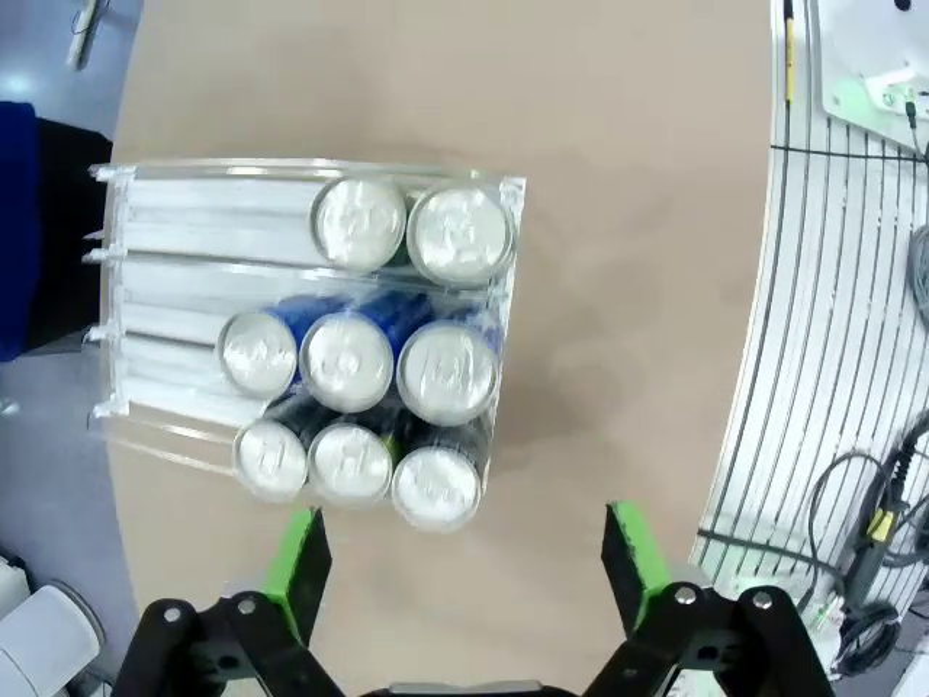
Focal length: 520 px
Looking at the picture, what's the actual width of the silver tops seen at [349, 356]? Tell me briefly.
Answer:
About 5 centimeters, judging by the image.
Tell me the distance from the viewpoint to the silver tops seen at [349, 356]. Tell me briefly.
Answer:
Roughly 27 centimeters.
